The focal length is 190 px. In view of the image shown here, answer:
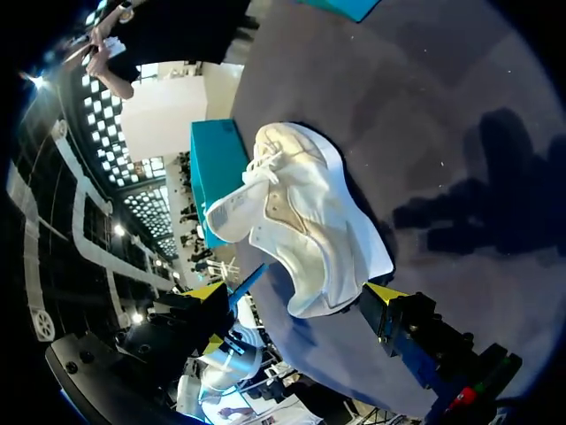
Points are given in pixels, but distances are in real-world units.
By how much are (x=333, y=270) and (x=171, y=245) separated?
25.479ft

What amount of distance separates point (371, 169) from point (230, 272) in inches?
185.41

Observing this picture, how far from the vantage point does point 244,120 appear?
0.453 meters

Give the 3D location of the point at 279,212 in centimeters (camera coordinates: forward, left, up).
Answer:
(17.7, 1.5, 0.5)

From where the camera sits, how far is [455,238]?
127 millimetres

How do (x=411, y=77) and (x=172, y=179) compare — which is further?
(x=172, y=179)

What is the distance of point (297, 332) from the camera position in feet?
1.602

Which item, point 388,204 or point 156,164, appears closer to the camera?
point 388,204

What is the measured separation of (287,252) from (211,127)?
47.0 cm

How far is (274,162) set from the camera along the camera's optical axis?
21.3cm

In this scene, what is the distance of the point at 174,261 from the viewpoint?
6.051 m

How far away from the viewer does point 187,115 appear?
4.021 m

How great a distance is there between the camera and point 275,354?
4.023 m

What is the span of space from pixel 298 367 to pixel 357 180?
791 mm

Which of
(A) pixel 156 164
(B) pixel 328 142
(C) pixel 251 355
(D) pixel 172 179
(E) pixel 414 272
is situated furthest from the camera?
(D) pixel 172 179

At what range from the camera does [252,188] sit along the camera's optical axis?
187 mm

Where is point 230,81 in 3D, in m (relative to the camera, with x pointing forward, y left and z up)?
(2.645, 1.215, 2.541)

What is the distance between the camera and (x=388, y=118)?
0.156 meters

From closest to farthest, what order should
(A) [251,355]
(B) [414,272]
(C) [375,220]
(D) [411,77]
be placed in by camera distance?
(D) [411,77], (B) [414,272], (C) [375,220], (A) [251,355]

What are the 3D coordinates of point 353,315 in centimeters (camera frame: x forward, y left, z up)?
(27.0, -9.7, -16.3)

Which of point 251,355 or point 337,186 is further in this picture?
point 251,355

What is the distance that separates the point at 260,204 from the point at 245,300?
1.736 metres

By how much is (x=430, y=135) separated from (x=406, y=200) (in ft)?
0.235
